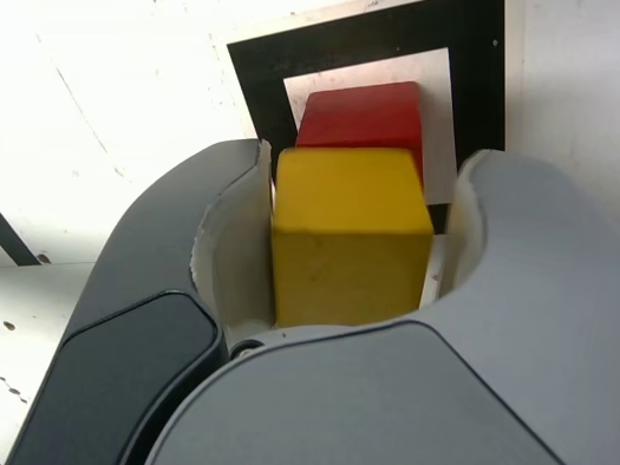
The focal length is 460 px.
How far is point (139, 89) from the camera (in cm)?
19.8
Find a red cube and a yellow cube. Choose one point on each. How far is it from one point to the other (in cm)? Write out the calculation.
Red cube: at (366, 116), depth ≈ 15.7 cm
Yellow cube: at (353, 233), depth ≈ 11.2 cm
Offset in the image plane ≈ 3.8 cm
Depth offset = 15.7 - 11.2 = 4.5 cm
Distance = √(offset in the image plane² + depth offset²) = √(3.8² + 4.5²) = 5.9 cm
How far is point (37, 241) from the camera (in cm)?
27.8
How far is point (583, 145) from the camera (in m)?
0.173
